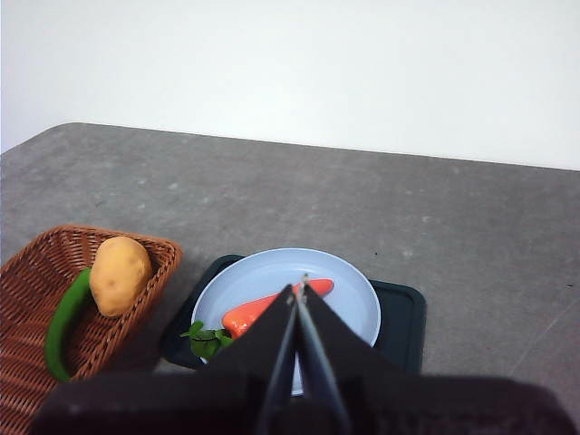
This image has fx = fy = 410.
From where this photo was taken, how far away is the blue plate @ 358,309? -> 45.7 cm
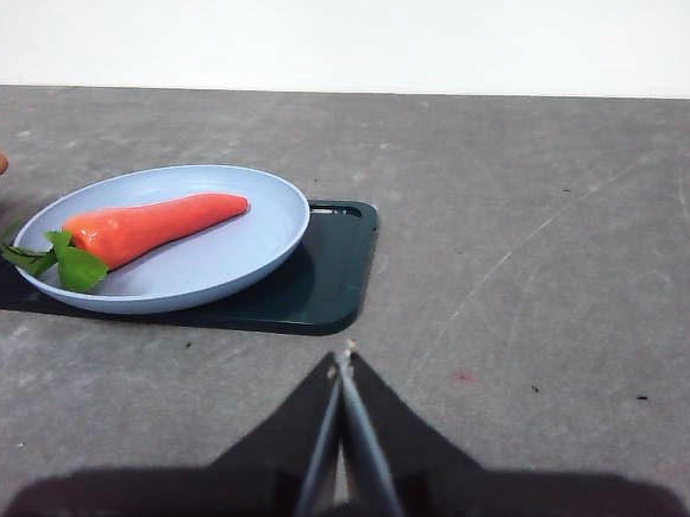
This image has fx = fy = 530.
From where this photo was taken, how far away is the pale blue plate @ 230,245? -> 39.9 cm
